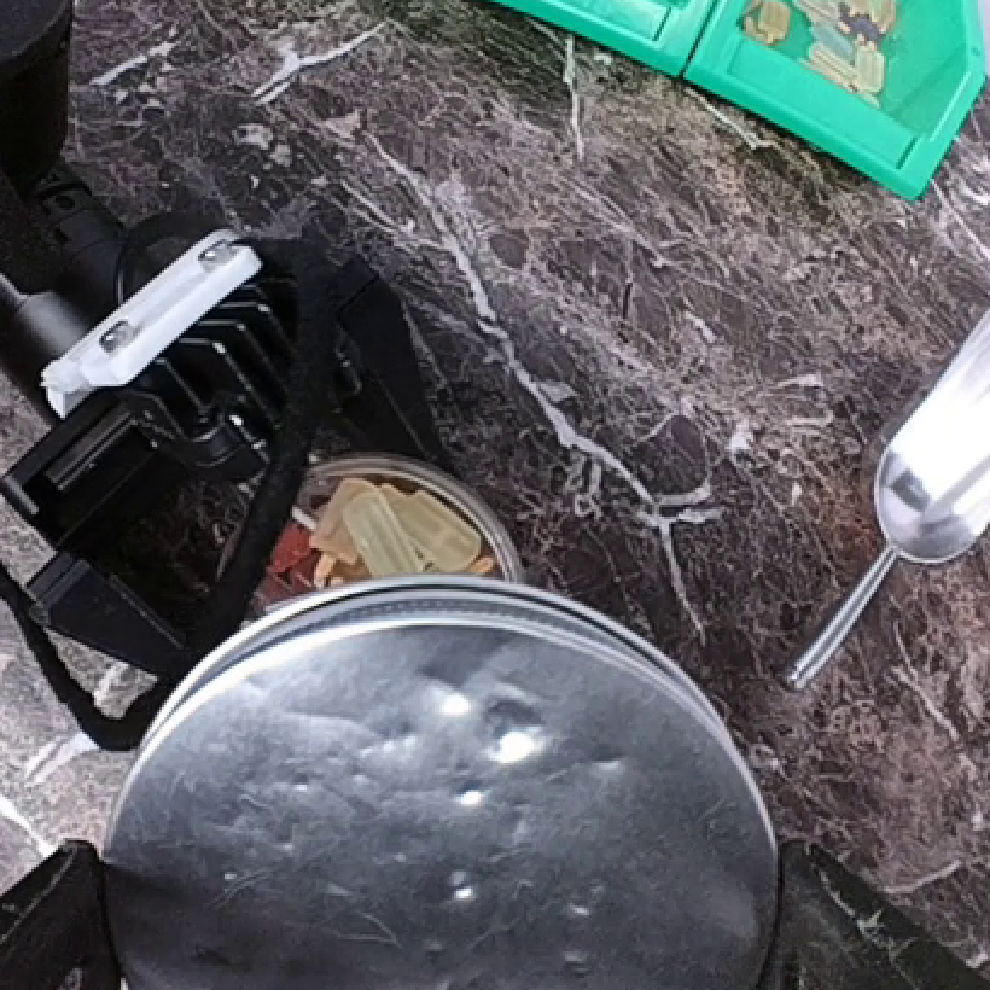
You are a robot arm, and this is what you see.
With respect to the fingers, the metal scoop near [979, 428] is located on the right.
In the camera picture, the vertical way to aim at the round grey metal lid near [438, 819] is up.
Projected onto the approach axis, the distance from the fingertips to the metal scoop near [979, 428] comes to 183 millimetres.
